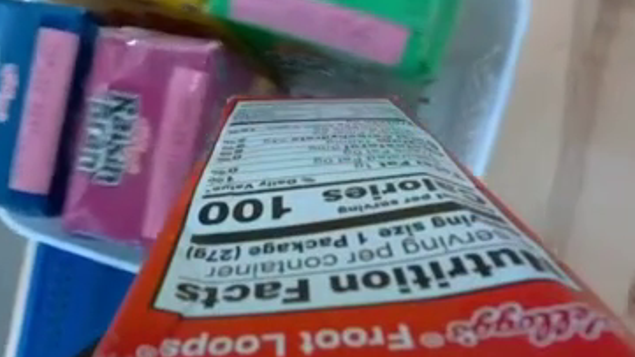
Distance from the spot at pixel [447, 116] to the spot at pixel [37, 95]?
1. 35 centimetres 2. 18 centimetres 3. 68 centimetres
2
how far away is the spot at pixel [576, 76] from the spot at pixel [146, 87]
1. 35 centimetres 2. 20 centimetres
2
I'd like the distance from the camera to the spot at pixel [447, 116].
1. 11 centimetres 2. 17 centimetres 3. 28 centimetres 4. 45 centimetres
3
farther from camera: the spot at pixel [576, 76] or the spot at pixel [372, 21]?
1. the spot at pixel [372, 21] 2. the spot at pixel [576, 76]
2
Of the spot at pixel [37, 95] and the spot at pixel [372, 129], which lies nearer to the camera?
1. the spot at pixel [37, 95] 2. the spot at pixel [372, 129]
2
Estimate the distance that separates the spot at pixel [372, 21] and the spot at pixel [372, 129].
1. 8 centimetres 2. 4 centimetres 3. 5 centimetres 4. 3 centimetres
3
How far is the spot at pixel [393, 81] from me, looking through this camera?
1. 18 centimetres 2. 35 centimetres 3. 136 centimetres 4. 69 centimetres
1
What is the depth value of the spot at pixel [146, 87]?
1. 10 centimetres 2. 17 centimetres
2
